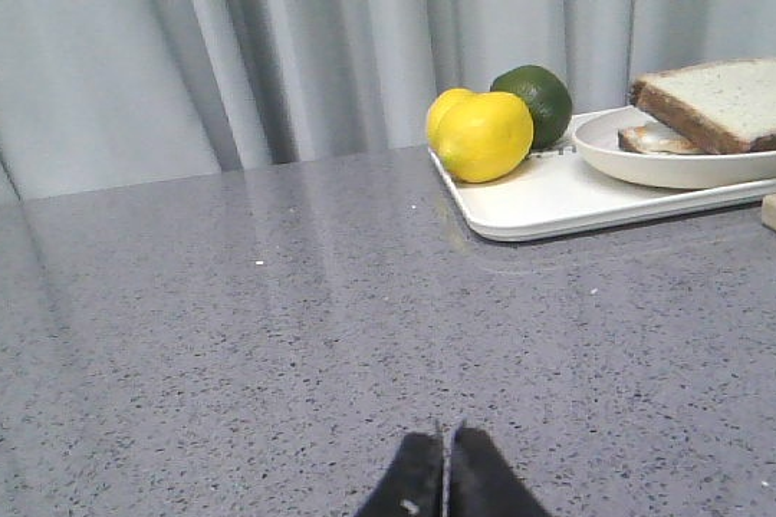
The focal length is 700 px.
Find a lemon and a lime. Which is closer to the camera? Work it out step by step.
Lemon: pixel (483, 137), depth ≈ 50.3 cm
Lime: pixel (530, 82), depth ≈ 57.5 cm
Comparison: 50.3 < 57.5
Closer to the camera: lemon
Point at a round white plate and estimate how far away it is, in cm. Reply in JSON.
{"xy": [671, 171], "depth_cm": 43.3}
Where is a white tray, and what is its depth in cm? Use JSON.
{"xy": [552, 197], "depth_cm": 48.5}
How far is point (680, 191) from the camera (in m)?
0.459
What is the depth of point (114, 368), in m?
0.338
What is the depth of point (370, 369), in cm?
30.2
